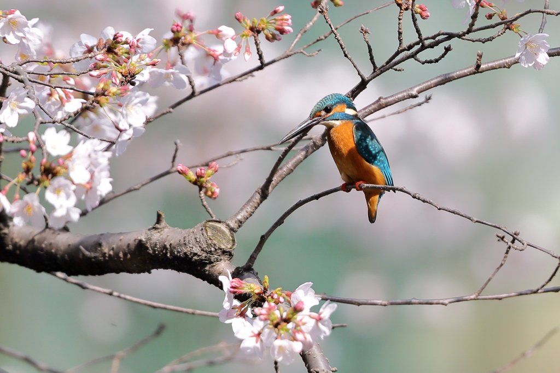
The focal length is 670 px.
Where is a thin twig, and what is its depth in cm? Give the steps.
Location: (132, 299)
Edges: (51, 273), (217, 315)
Size in pixels = √((217 − 51)² + (315 − 273)²) = 171 px
Physical size ≈ 15.1 cm
Distance from the camera = focal length × physical size / size in pixels = 670 × 15.1 / 171 = 59.2 cm
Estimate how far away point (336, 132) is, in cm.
67.4
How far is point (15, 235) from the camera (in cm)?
57.0
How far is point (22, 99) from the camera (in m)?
0.462
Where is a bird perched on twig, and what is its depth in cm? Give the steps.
Location: (350, 147)
Edges: (320, 101), (381, 195)
Size in pixels = √((381 − 320)² + (195 − 101)²) = 112 px
Physical size ≈ 11.2 cm
Distance from the camera = focal length × physical size / size in pixels = 670 × 11.2 / 112 = 67.0 cm
